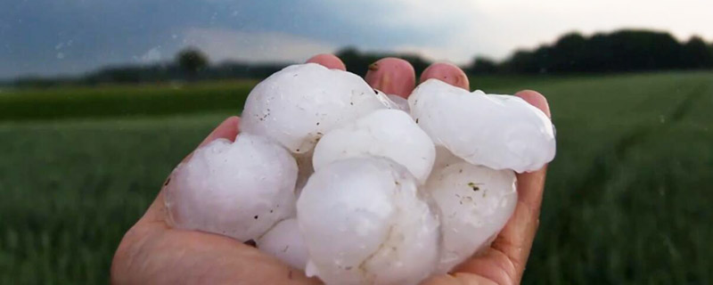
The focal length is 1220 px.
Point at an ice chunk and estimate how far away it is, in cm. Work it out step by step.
Pixel: (307, 104)
Endpoints: (242, 117), (374, 90)
Size in the image = sqrt((374 - 242)^2 + (117 - 90)^2) = 135 px
Actual size: about 4.5 cm
Distance from the camera = focal length * actual size / size in the image = 1220 * 4.5 / 135 = 40.7 cm
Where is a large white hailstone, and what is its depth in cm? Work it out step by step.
Pixel: (485, 126)
Endpoints: (408, 99), (554, 152)
Size in the image = sqrt((554 - 408)^2 + (152 - 99)^2) = 155 px
Actual size: about 5.0 cm
Distance from the camera = focal length * actual size / size in the image = 1220 * 5.0 / 155 = 39.4 cm
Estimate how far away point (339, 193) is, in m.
0.340
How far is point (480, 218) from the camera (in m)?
0.385
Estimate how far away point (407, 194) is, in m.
0.348
